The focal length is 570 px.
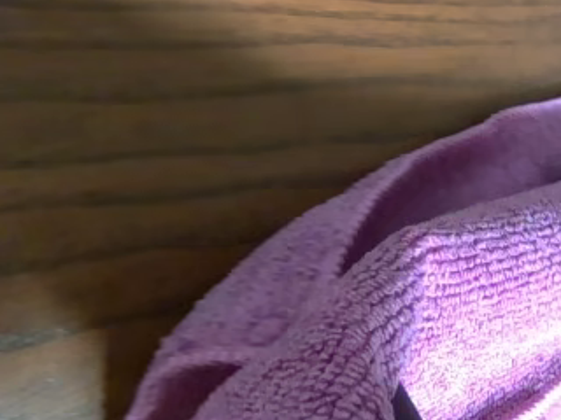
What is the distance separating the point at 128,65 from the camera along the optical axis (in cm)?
13.2

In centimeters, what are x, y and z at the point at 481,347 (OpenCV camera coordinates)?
(4.9, 3.4, 13.5)

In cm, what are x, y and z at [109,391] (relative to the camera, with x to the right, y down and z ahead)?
(-3.7, 4.0, 13.0)

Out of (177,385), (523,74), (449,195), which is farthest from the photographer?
(523,74)

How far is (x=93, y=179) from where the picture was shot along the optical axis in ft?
0.419

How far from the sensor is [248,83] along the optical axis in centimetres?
14.9

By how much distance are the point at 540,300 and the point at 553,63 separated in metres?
0.131

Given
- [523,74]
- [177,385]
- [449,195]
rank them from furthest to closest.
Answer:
[523,74]
[449,195]
[177,385]

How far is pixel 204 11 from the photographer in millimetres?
142

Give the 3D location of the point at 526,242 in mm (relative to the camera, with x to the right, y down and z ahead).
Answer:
(64, 8, 141)

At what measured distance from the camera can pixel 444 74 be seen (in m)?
0.191

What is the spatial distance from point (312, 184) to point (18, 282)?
7.6cm

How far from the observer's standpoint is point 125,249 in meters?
0.131

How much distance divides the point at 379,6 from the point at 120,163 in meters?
0.095

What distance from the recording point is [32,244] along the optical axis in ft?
0.398

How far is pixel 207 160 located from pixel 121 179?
2.1cm

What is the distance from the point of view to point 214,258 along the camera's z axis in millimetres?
143

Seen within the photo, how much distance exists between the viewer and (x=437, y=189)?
174mm

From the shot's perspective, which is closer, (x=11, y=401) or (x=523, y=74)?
(x=11, y=401)

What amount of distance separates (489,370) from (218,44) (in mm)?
107

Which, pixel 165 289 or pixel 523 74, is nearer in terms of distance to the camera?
pixel 165 289

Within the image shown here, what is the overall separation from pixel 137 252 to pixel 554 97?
187 millimetres

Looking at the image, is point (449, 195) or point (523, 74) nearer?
point (449, 195)
